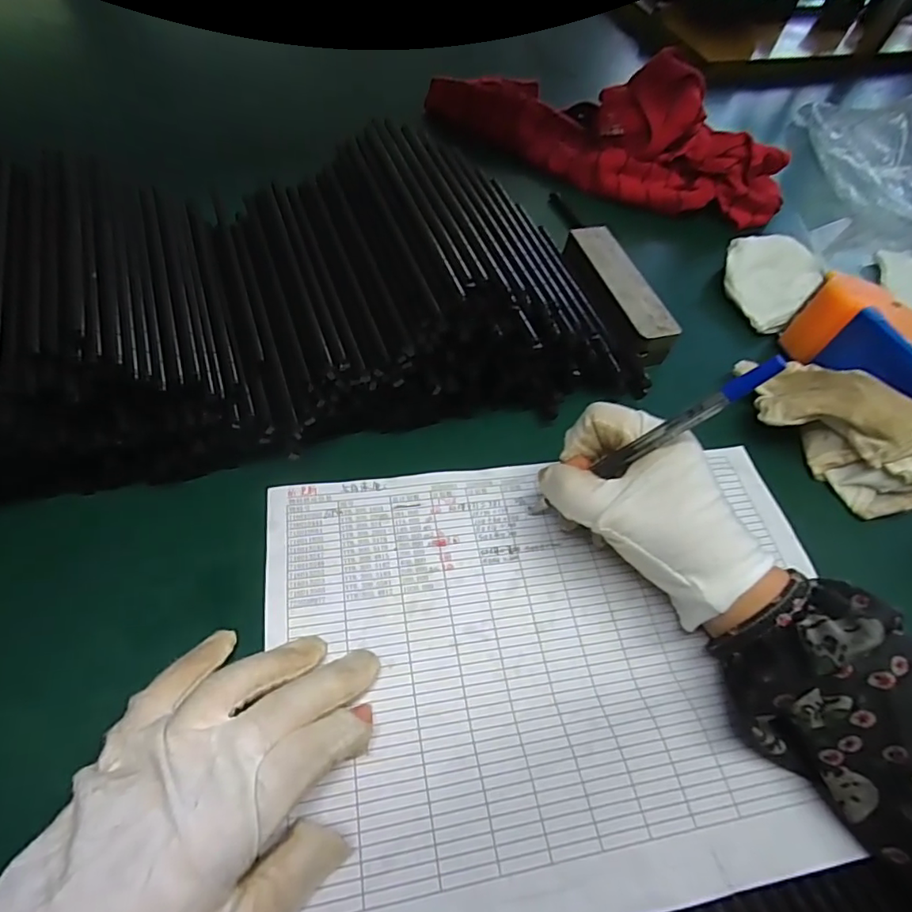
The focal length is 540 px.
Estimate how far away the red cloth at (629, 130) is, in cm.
49.2
